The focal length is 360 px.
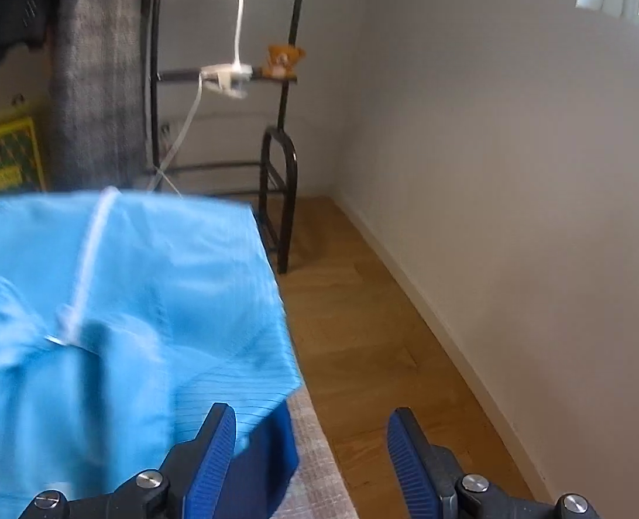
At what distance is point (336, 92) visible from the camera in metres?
1.328

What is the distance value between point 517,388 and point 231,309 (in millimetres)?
757

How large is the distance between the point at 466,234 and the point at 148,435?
2.858 ft

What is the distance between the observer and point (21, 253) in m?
0.225

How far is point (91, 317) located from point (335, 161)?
4.552 ft

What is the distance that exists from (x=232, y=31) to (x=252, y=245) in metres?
1.075

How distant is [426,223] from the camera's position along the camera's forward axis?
3.354 ft

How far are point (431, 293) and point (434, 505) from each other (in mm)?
996

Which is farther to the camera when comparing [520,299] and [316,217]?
[316,217]

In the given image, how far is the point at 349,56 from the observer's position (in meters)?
1.244

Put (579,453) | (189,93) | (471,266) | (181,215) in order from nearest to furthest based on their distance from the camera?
(181,215), (579,453), (471,266), (189,93)

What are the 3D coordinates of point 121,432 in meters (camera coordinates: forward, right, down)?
(0.154, -0.105, 0.087)

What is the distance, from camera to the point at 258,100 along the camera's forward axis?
117.9 cm

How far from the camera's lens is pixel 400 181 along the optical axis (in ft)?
3.671

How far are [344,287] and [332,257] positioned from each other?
0.481 feet

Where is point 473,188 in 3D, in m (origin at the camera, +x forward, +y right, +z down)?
(0.840, 0.379, -0.188)

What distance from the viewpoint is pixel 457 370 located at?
895 millimetres

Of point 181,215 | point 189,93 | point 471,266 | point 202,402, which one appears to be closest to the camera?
point 202,402

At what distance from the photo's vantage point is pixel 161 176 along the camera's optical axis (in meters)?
0.958

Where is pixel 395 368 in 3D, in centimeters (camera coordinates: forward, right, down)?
(86.4, 19.3, 26.8)

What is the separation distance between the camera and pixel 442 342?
96.5 centimetres

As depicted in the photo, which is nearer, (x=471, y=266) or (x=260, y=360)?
(x=260, y=360)

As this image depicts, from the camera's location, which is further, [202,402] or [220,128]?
[220,128]
